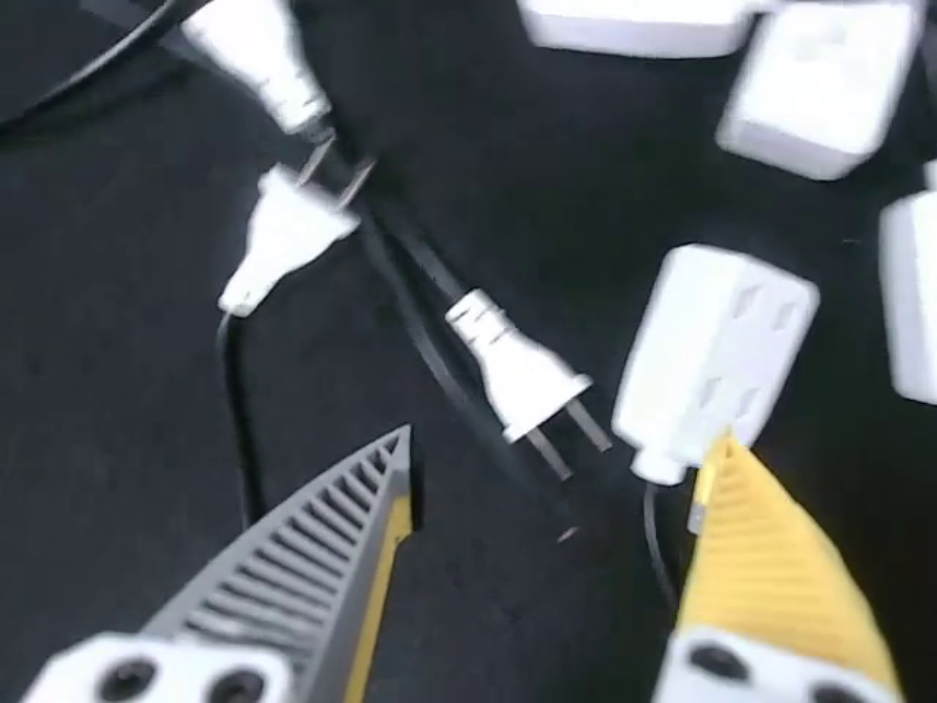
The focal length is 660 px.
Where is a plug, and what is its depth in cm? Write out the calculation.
Pixel: (532, 384)
Edge pixels: (498, 416), (551, 351)
Apparent size = sqrt((551 - 498)^2 + (416 - 351)^2) = 84 px
True size ≈ 2.1 cm
Depth = focal length * true size / apparent size = 660 * 2.1 / 84 = 16.5 cm
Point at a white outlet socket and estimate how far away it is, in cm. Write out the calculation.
Pixel: (817, 88)
Edge pixels: (750, 51), (896, 100)
Apparent size = sqrt((896 - 750)^2 + (100 - 51)^2) = 154 px
True size ≈ 3.4 cm
Depth = focal length * true size / apparent size = 660 * 3.4 / 154 = 14.6 cm
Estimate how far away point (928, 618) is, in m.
0.17
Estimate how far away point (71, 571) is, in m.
0.19
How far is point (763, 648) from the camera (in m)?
0.07
